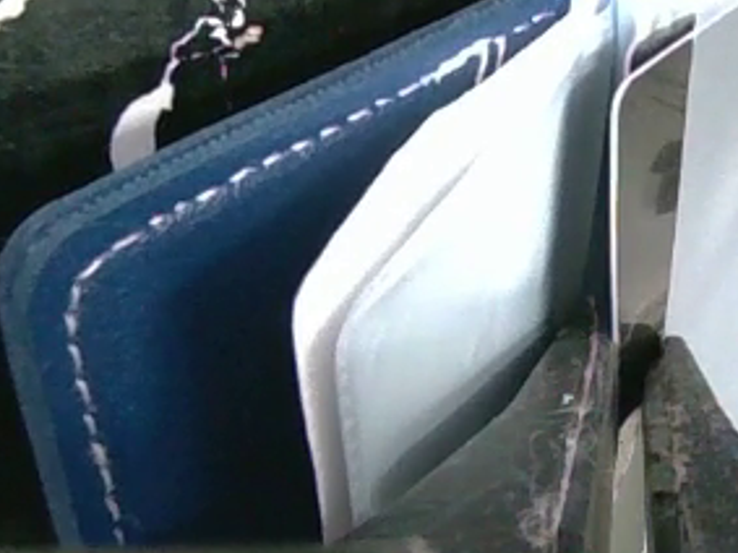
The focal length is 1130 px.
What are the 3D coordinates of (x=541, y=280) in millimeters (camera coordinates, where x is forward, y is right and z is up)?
(123, 19, 0)

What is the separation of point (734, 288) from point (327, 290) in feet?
0.273

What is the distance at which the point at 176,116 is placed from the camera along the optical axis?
104 mm

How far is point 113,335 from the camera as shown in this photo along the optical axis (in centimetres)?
9.5

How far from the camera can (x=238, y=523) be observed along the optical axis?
0.110 meters

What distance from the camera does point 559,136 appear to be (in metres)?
0.116

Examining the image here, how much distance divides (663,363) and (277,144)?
5.0cm

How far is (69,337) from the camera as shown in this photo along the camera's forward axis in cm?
9.3

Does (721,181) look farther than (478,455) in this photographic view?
Yes

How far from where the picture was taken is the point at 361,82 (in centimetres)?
10.4

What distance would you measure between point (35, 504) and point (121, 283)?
0.106 feet

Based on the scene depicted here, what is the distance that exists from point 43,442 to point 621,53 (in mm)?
66

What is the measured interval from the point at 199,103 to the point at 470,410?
42mm

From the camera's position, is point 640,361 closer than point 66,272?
No

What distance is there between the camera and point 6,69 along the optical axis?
0.093 metres

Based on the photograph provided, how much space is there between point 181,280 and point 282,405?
0.058 ft

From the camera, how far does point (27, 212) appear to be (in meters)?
0.100

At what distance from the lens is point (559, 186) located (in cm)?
11.9

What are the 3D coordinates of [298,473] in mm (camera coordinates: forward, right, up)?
(113, -6, -19)

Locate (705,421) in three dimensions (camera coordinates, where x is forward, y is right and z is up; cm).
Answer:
(10.1, 3.1, -1.4)

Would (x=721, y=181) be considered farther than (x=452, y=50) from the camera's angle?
Yes
